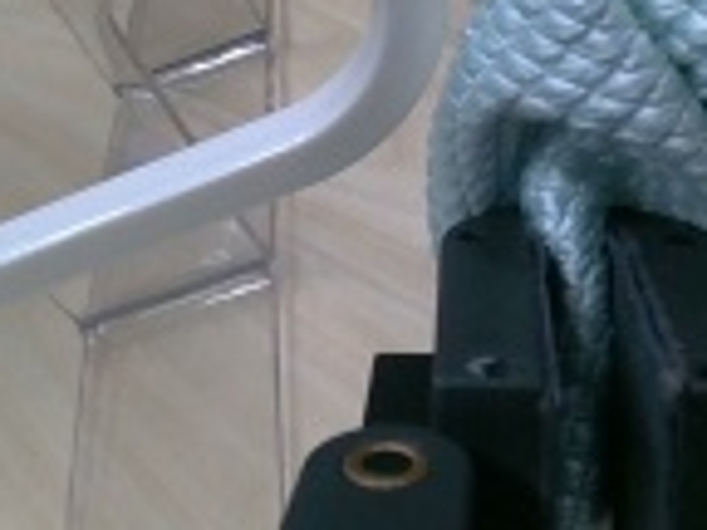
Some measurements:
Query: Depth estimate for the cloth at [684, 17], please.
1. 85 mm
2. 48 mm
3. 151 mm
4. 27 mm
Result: 1
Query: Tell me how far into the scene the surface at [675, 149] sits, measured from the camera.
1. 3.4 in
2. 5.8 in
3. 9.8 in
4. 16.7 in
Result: 1
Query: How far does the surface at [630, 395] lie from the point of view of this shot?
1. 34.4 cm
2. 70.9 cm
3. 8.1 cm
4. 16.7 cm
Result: 3
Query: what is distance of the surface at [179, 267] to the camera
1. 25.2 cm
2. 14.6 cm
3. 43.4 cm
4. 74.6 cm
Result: 1
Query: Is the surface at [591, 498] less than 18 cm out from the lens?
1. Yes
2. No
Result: 1
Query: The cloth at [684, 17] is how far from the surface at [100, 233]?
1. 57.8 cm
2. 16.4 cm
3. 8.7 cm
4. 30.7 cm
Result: 3
